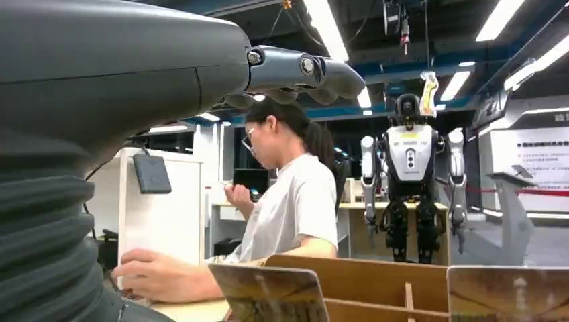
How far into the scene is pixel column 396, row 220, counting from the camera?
191.3 cm.
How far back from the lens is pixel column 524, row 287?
11.4 cm.
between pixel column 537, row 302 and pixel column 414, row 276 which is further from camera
Pixel column 414, row 276.
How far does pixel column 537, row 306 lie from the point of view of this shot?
11.4 cm.
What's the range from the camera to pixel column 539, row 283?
11.2 cm.
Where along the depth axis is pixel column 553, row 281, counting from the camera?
11.0 cm.
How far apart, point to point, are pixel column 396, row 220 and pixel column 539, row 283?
193.5 cm.
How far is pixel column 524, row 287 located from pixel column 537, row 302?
0.8 cm.
